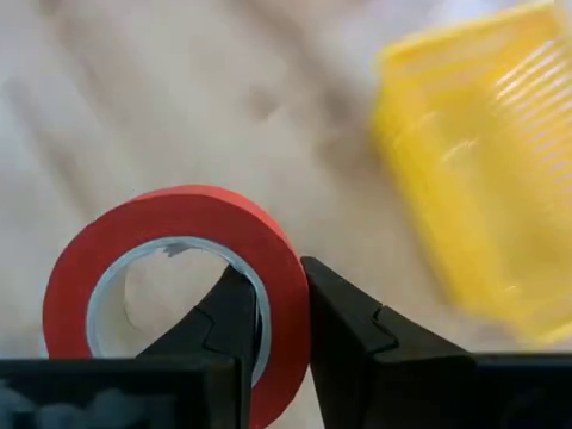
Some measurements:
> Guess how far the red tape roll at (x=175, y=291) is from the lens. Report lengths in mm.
around 215 millimeters
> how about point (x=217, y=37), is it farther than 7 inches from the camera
yes
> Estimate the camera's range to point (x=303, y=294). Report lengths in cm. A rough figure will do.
around 9 centimeters
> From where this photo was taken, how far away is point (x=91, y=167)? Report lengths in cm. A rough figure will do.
around 22 centimeters
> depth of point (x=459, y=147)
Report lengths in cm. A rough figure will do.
around 26 centimeters
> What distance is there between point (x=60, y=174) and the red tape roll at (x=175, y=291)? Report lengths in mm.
around 98 millimeters
